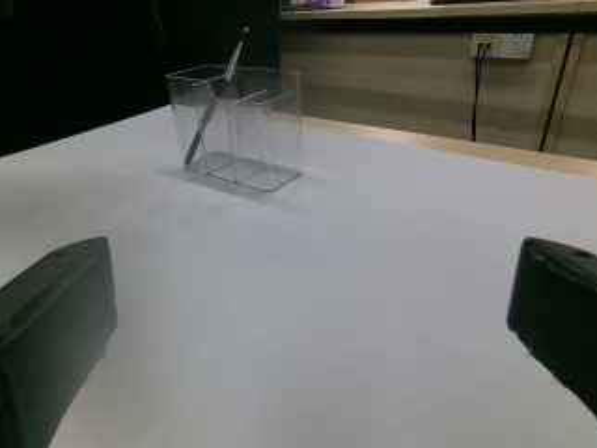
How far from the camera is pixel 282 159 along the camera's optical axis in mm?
380

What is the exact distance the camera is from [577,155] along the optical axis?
1341 mm

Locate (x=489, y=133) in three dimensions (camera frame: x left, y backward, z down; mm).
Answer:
(-660, -1440, -314)

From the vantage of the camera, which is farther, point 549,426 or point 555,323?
point 549,426

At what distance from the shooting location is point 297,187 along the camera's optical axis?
1.272 feet

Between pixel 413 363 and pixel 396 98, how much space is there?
1.488 metres

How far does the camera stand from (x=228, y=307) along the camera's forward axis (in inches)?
9.75

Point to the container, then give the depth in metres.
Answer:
(239, 126), 0.361 metres

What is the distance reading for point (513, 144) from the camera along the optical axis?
55.81 inches

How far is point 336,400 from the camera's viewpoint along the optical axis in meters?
0.190

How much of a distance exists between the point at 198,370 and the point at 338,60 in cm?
159.6

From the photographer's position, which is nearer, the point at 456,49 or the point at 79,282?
the point at 79,282

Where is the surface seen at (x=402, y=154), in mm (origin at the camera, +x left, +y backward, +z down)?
(-111, -444, -76)

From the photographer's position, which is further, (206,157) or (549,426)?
(206,157)

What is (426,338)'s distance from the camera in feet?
0.724

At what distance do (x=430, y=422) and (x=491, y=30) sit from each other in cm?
105.1

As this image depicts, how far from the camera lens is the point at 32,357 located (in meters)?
0.058

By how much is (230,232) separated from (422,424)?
19.7cm
